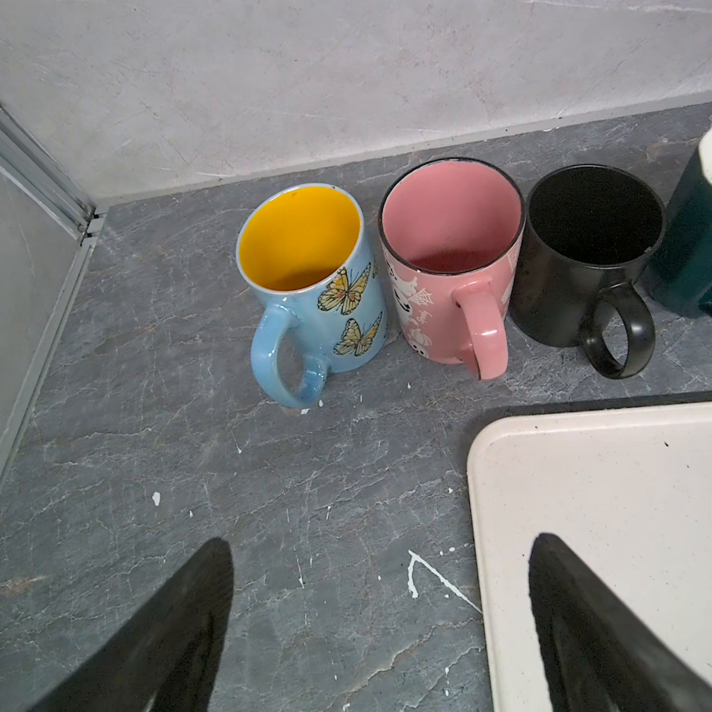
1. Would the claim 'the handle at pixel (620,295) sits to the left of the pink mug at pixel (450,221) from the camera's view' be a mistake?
yes
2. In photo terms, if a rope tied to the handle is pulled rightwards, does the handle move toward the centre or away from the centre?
away from the centre
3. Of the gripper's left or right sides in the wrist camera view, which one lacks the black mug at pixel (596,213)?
left
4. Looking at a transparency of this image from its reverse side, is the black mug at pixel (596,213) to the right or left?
left
